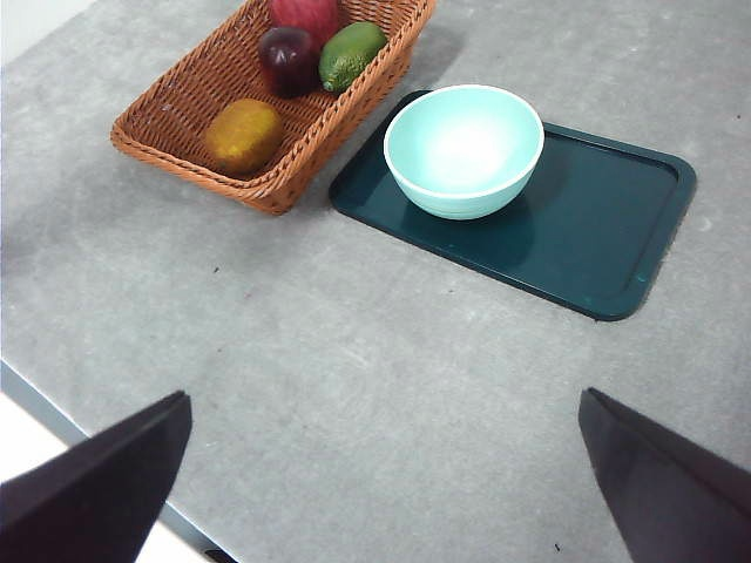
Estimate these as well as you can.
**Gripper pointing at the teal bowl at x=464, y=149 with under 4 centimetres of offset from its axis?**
No.

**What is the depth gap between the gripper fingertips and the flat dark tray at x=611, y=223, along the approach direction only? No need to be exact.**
29 centimetres.

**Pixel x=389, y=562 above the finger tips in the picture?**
No.

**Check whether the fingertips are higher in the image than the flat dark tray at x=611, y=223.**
No.

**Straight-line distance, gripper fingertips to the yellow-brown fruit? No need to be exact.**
38 centimetres.

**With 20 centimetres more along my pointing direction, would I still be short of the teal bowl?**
Yes.

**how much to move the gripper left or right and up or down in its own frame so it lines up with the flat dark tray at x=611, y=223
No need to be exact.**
Right 17 centimetres, down 3 centimetres.

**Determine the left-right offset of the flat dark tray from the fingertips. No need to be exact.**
Right 17 centimetres.

